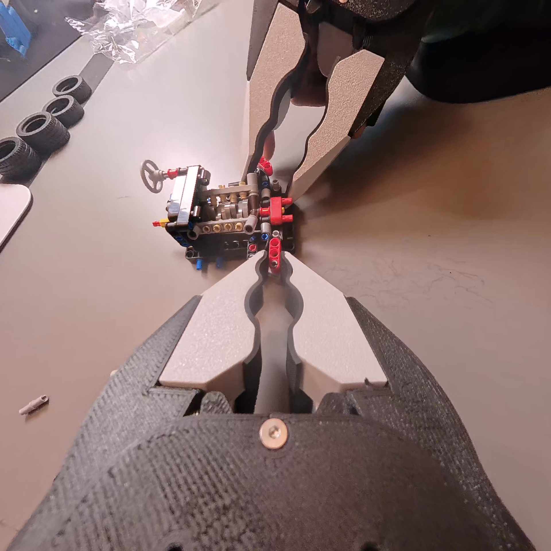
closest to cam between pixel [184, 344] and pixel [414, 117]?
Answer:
pixel [184, 344]
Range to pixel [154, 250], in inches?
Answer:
around 7.9 inches
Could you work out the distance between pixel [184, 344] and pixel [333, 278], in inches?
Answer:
around 4.8 inches
